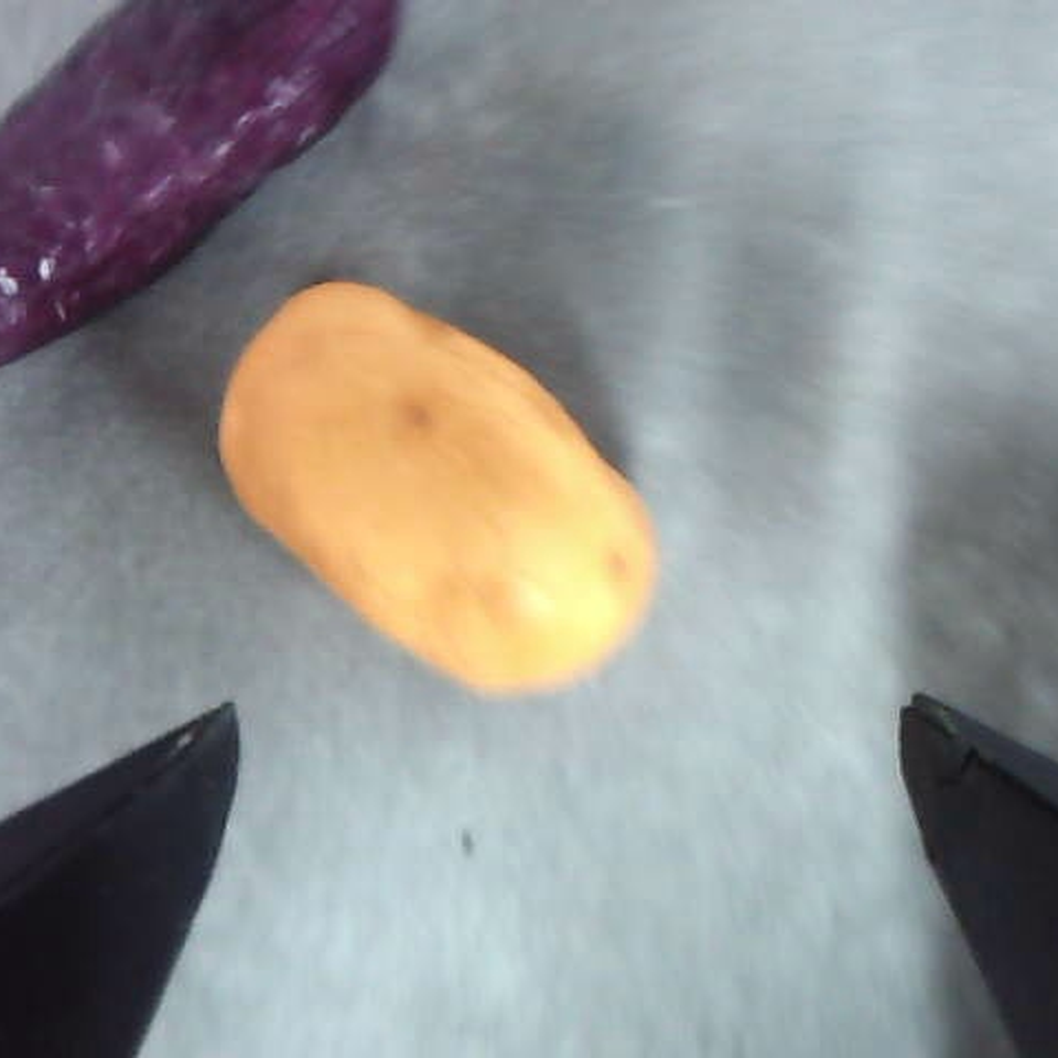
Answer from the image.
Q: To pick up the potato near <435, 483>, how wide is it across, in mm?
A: 57 mm.
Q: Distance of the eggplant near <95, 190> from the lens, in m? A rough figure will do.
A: 0.20 m.
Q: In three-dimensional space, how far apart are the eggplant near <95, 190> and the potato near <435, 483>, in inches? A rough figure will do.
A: 4 in.
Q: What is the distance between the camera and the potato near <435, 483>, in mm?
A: 183 mm.
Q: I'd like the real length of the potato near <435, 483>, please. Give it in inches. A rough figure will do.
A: 4 in.
